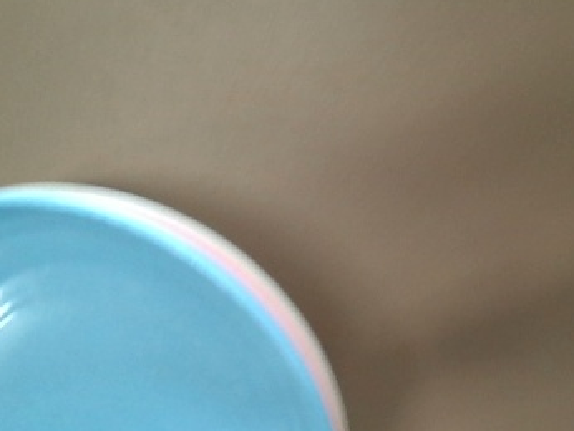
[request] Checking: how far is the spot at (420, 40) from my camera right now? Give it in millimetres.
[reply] 217 millimetres.
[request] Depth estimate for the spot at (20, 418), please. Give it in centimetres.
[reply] 27.0 centimetres.
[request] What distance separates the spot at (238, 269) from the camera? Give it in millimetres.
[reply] 224 millimetres.
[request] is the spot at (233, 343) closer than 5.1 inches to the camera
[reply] No.
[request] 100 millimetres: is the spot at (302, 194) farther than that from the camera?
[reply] Yes.
